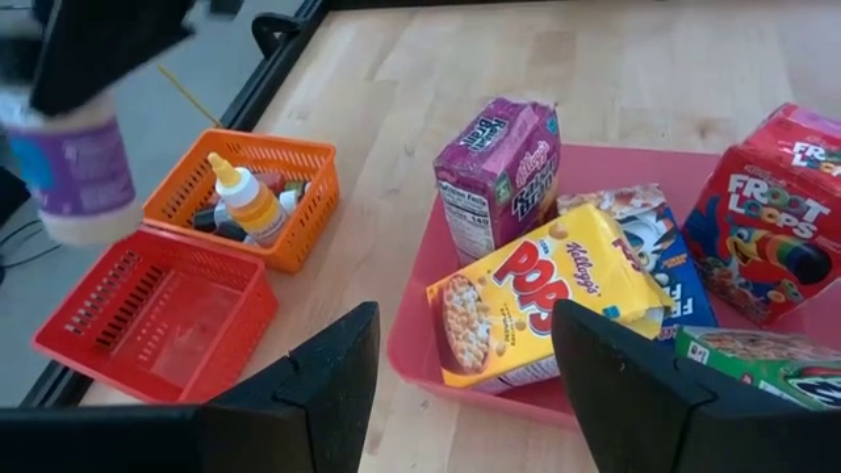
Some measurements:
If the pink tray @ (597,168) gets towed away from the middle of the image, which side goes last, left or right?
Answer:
Left.
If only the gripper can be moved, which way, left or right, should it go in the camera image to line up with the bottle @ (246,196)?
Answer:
Left.
